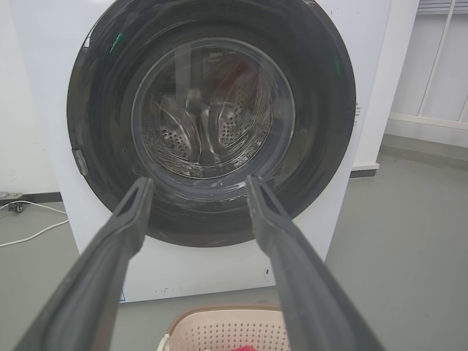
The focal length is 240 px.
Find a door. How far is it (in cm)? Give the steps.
Position in the image: (98, 126)
Endpoints: (68, 123), (352, 123)
Apparent span = 352 - 68 = 284 px
Physical span ≈ 48.8 cm
Distance from the camera = focal length * physical span / apparent span = 240 * 48.8 / 284 = 41.2 cm
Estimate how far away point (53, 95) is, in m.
0.391
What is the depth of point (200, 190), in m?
0.528
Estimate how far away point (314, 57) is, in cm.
38.2
